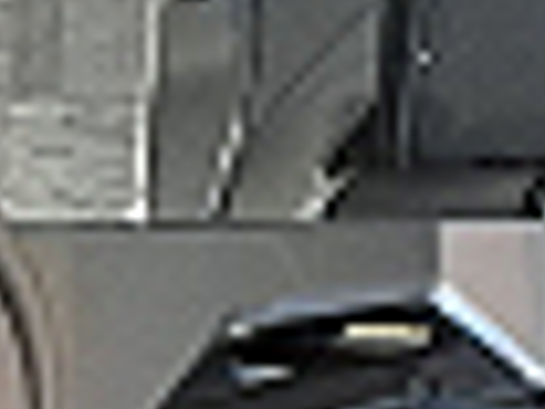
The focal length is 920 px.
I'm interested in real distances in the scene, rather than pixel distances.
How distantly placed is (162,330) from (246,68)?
443 millimetres

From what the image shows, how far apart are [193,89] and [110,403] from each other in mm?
491

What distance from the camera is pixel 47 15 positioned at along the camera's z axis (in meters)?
1.248

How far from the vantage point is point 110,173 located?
3.870ft

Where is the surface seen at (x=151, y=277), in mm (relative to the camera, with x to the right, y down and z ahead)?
(-33, 20, 257)

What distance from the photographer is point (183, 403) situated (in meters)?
0.289

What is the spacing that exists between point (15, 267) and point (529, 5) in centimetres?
45.4

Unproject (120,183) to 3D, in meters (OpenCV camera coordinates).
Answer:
(-0.189, -0.027, 1.169)

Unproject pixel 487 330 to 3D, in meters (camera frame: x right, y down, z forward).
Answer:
(0.089, 0.052, 0.373)

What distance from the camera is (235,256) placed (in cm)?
28.0

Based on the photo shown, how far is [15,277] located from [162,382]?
7.5 cm

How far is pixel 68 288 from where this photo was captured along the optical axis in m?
0.236

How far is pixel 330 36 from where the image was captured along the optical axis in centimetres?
63.4

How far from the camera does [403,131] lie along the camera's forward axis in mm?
608

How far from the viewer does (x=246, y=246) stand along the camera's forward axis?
0.283 m

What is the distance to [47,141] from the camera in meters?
1.255
